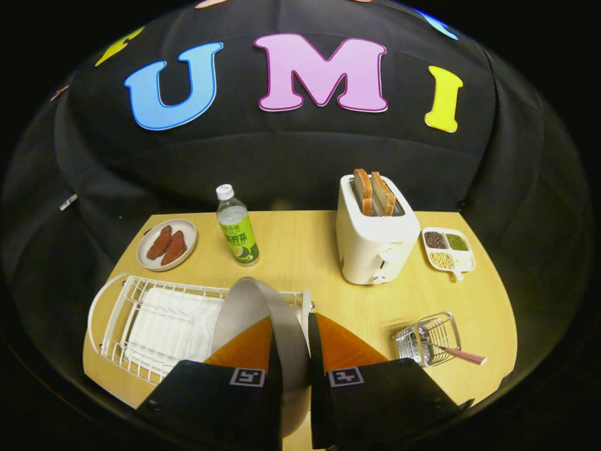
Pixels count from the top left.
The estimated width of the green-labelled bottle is 5.6 centimetres.
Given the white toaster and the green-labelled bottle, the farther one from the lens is the green-labelled bottle.
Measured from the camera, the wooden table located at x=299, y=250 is 47.6 centimetres away.
